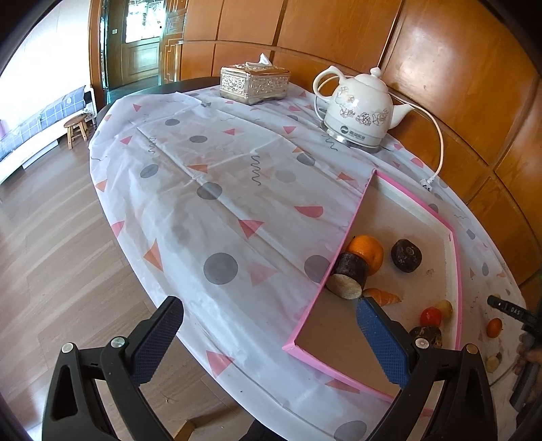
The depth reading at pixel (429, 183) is 0.345 m.
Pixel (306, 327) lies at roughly 0.161 m from the camera.
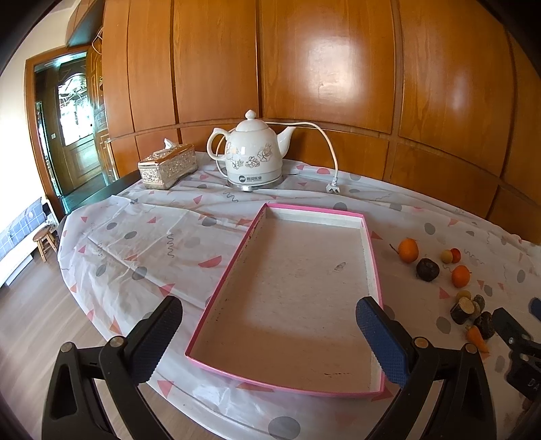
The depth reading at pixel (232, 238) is 0.355 m.
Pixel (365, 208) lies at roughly 0.396 m from the camera.
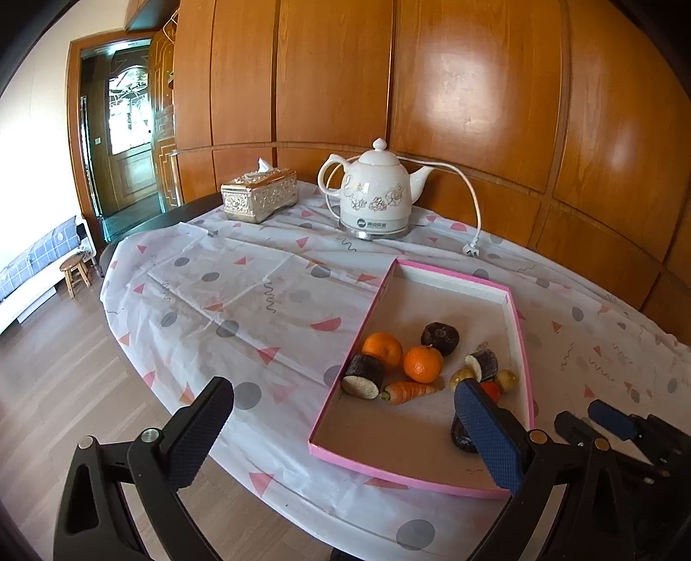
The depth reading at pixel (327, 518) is 0.160 m.
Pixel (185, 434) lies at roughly 0.066 m from the camera.
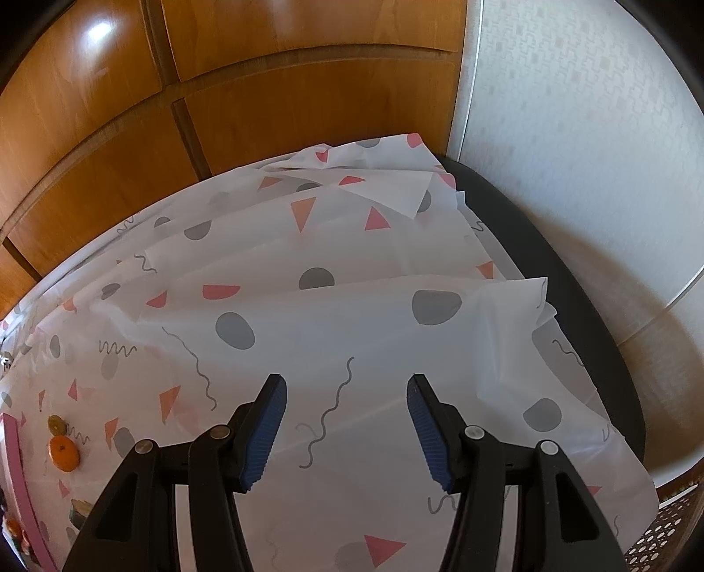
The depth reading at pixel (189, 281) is 0.226 m.
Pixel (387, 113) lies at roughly 0.307 m from the camera.
